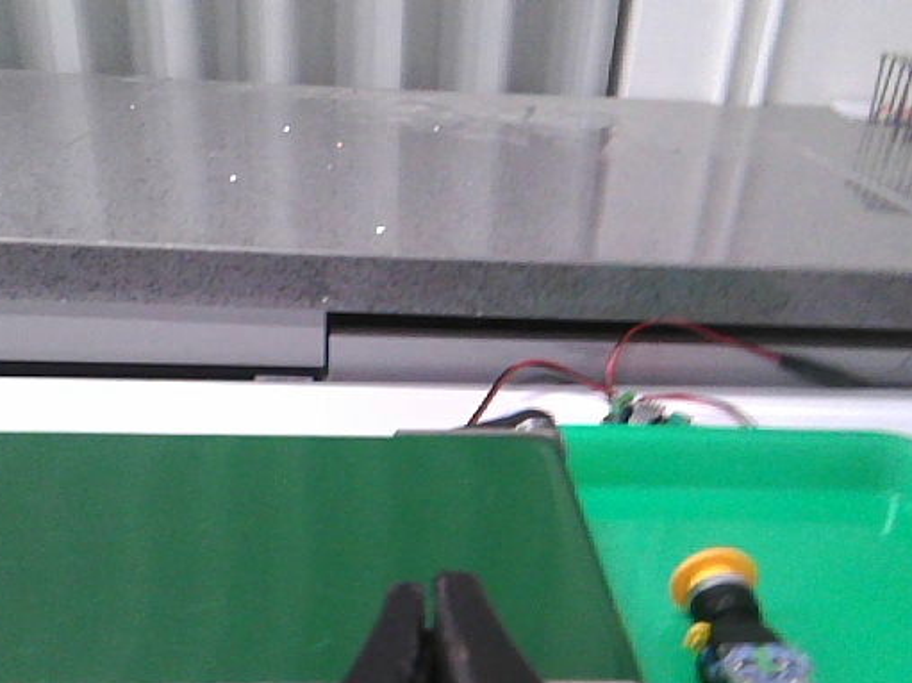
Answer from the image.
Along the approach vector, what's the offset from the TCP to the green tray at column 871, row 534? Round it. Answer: Around 31 cm to go.
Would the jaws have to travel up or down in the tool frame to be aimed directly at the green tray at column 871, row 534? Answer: Shift down.
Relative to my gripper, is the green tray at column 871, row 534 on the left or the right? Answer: I'd say right.
